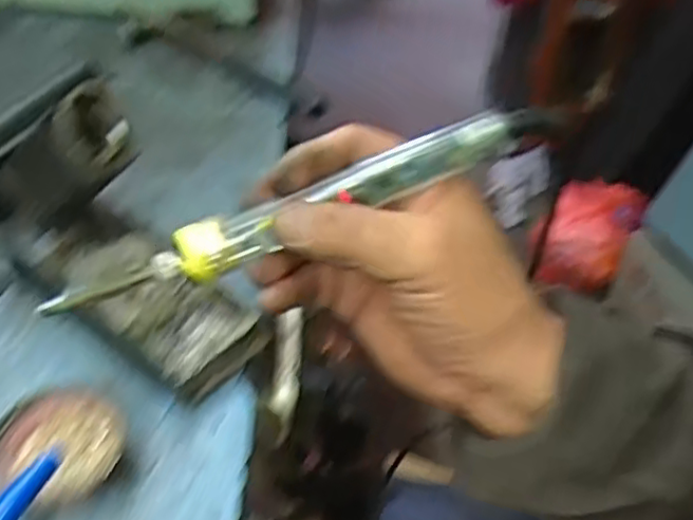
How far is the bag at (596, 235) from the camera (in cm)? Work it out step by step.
Opposite edges: (600, 179), (547, 285)
True size across the line of sight ≈ 27.6 cm
Size in pixels = √((600 − 547)² + (285 − 179)²) = 119 px
Focal length ≈ 710 px
Distance from the camera = focal length × true size ÷ size in pixels = 710 × 27.6 ÷ 119 = 164.7 cm
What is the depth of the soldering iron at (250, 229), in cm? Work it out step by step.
Opposite edges: (55, 314), (536, 109)
True size across the line of sight ≈ 22.3 cm
Size in pixels = √((536 − 55)² + (314 − 109)²) = 523 px
Distance from the camera = focal length × true size ÷ size in pixels = 710 × 22.3 ÷ 523 = 30.3 cm
